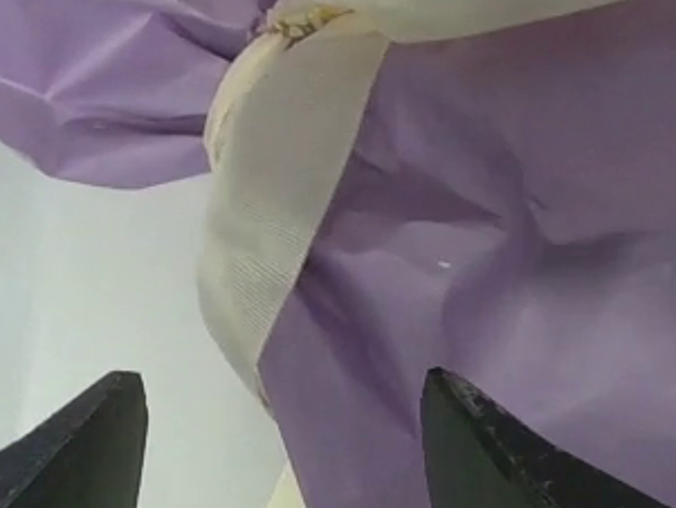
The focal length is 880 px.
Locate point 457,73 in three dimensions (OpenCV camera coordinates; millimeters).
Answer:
(24, -37, 182)

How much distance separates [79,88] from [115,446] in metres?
0.153

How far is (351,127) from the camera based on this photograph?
197 mm

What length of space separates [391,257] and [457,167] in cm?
2.5

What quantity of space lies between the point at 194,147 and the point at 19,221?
0.469 feet

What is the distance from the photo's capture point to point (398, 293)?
0.641 feet

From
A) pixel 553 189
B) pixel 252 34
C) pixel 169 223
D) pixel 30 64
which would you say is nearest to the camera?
pixel 553 189

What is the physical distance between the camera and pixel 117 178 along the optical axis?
0.258 metres

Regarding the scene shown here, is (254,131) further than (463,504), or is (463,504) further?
(254,131)

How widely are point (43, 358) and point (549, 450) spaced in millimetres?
277

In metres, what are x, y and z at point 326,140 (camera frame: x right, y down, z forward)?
(-0.003, -0.026, 0.198)

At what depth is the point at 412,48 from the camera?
0.186 meters

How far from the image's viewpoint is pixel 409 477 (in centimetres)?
19.5

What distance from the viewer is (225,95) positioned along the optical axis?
217 mm

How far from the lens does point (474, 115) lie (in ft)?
0.590

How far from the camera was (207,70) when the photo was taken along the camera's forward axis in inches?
8.98

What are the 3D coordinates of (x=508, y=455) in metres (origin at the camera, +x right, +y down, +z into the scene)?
(0.020, 0.023, 0.103)

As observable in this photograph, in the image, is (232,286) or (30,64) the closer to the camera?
(232,286)

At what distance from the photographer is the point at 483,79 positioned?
0.179 meters

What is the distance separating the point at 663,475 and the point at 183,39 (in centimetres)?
15.5

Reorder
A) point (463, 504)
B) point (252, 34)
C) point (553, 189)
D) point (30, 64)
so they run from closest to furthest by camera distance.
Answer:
point (463, 504), point (553, 189), point (252, 34), point (30, 64)

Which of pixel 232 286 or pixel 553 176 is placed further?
pixel 232 286
